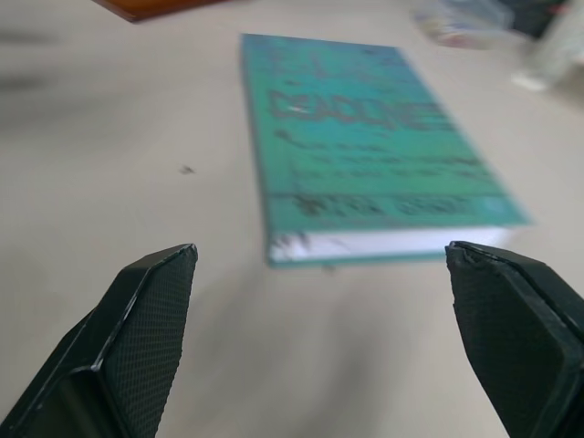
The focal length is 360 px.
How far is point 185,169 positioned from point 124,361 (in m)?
0.195

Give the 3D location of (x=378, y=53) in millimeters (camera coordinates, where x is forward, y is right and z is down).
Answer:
(347, 88, -160)

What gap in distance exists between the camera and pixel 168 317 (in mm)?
80

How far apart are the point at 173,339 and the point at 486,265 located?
0.241 feet

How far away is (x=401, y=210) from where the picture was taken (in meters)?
0.209

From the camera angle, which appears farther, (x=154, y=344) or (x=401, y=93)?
(x=401, y=93)

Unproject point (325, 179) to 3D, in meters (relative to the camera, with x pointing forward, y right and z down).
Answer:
(0.216, 0.022, -0.023)

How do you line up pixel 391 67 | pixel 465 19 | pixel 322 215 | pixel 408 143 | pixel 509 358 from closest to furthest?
pixel 509 358 → pixel 322 215 → pixel 408 143 → pixel 391 67 → pixel 465 19

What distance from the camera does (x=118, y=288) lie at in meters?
0.070

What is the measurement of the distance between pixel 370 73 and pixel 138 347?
31.2 centimetres

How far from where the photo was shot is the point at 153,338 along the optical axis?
0.071m

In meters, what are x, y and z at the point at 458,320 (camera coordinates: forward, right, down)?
(0.094, 0.045, 0.027)

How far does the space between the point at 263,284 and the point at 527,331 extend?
139 millimetres

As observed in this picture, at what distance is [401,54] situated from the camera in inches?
13.97

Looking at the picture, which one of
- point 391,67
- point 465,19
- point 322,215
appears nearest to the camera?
point 322,215

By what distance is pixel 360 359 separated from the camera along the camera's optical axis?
0.154 m

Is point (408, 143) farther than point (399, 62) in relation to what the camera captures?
No

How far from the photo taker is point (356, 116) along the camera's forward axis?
0.267m

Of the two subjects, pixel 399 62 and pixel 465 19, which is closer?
pixel 399 62

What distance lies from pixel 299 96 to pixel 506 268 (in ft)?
0.745

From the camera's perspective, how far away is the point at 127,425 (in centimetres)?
6.1

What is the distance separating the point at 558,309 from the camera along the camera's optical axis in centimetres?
6.2

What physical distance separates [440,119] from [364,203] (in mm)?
129
